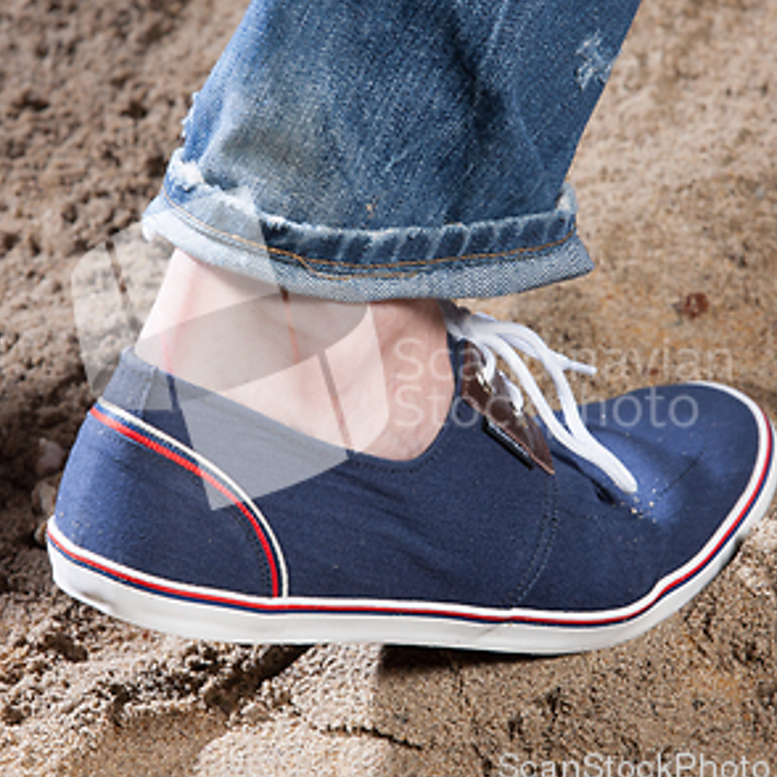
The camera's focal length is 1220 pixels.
So how long's the rolled denim cuff at (366, 252) (centimeters)? Just the number. -> 16.0
What's the physical length of the blue canvas sneaker at (413, 524) (centimeters)? Just the number. -> 29.4
